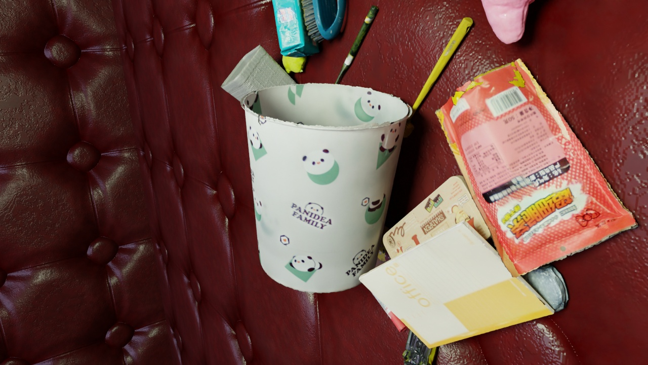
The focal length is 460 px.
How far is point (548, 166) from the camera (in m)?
0.457
